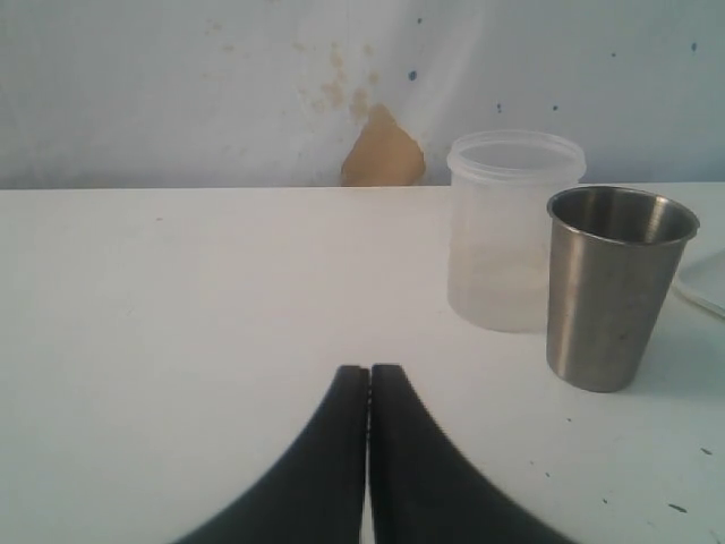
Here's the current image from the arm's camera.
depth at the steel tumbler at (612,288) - 0.324 meters
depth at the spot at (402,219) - 0.630 meters
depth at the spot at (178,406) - 0.371 meters
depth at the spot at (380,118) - 0.714 meters
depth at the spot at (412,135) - 0.725 meters
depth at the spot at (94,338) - 0.441 meters
